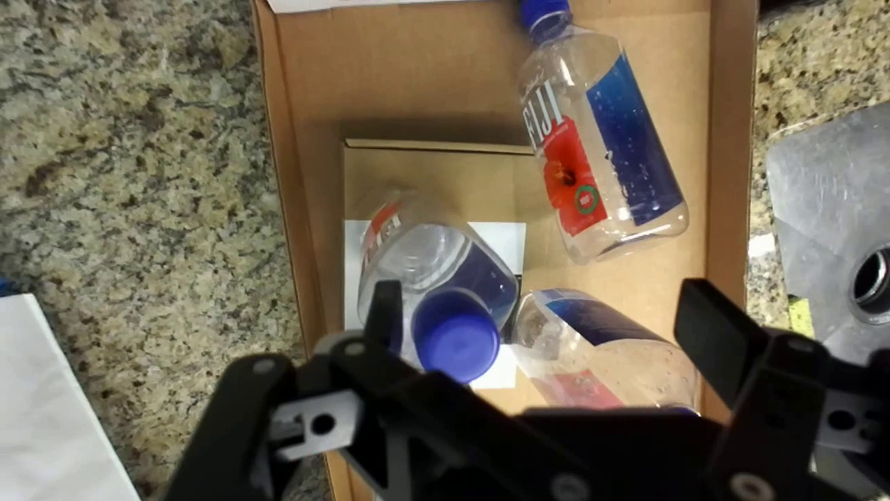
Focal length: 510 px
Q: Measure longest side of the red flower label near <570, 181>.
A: 62 mm
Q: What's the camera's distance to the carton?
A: 350 mm
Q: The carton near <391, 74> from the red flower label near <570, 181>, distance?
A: 148 mm
